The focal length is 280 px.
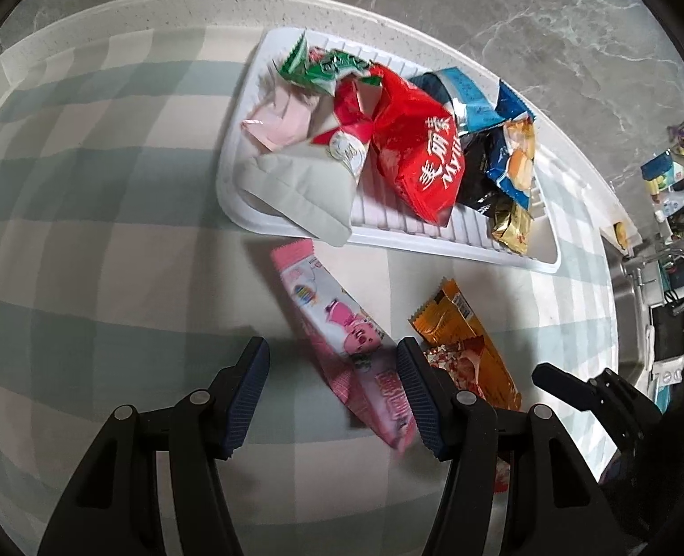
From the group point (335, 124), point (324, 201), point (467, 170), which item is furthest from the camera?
point (467, 170)

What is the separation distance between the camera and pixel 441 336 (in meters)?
0.176

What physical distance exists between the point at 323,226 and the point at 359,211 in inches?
2.68

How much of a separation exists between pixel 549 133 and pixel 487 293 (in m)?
0.342

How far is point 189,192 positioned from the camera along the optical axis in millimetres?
145

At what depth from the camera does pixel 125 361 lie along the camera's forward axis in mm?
108

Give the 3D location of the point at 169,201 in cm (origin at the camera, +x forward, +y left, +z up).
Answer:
(13.9, 10.5, 4.6)

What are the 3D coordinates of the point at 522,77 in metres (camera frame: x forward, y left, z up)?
(0.235, -0.247, 0.268)

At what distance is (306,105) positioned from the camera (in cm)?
15.1

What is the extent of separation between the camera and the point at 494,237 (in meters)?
0.230

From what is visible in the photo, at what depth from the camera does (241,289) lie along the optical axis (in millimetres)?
143

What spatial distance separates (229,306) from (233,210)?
0.051 metres

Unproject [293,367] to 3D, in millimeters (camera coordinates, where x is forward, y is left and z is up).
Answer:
(143, 26, -49)

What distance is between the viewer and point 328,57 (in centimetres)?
13.8

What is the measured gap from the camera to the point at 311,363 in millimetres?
147

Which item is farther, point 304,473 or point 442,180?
point 442,180

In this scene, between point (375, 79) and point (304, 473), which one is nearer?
point (304, 473)

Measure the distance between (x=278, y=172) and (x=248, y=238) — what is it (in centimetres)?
5.0

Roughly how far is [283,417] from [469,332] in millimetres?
141

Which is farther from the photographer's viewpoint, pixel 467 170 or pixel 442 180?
pixel 467 170

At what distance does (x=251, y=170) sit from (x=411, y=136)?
0.101m

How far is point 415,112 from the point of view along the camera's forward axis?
16.2 cm

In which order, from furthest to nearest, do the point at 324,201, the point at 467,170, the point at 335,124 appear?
the point at 467,170, the point at 335,124, the point at 324,201
